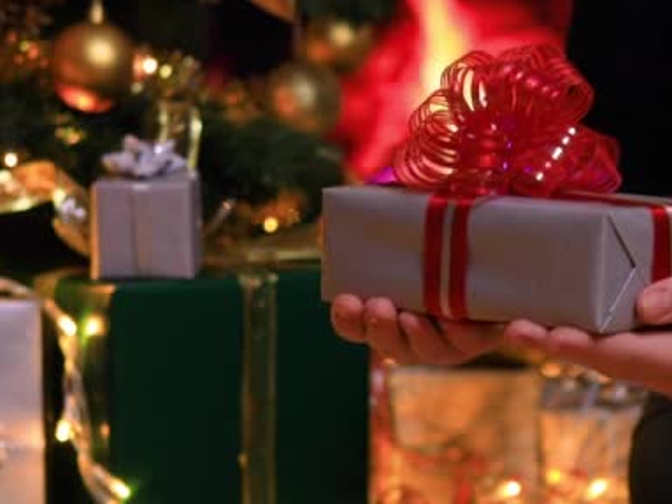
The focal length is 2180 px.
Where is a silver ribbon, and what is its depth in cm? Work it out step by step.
Pixel: (144, 158)
Edge pixels: (102, 160), (183, 158)
Apparent size = √((183 − 102)² + (160 − 158)²) = 81 px
True size ≈ 5.5 cm
Distance = focal length × true size ÷ apparent size = 2180 × 5.5 ÷ 81 = 148.0 cm
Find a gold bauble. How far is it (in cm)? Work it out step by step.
Pixel: (92, 65)
Edge pixels: (83, 111), (100, 23)
Apparent size = √((100 − 83)² + (111 − 23)²) = 90 px
True size ≈ 6.4 cm
Distance = focal length × true size ÷ apparent size = 2180 × 6.4 ÷ 90 = 155.0 cm
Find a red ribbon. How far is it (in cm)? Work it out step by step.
Pixel: (509, 158)
Edge pixels: (397, 176), (614, 141)
Apparent size = √((614 − 397)² + (176 − 141)²) = 220 px
True size ≈ 11.9 cm
Distance = focal length × true size ÷ apparent size = 2180 × 11.9 ÷ 220 = 117.9 cm
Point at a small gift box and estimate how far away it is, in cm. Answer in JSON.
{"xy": [509, 209], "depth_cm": 114.3}
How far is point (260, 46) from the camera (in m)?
1.996
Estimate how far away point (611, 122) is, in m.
1.401
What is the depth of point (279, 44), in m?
1.988
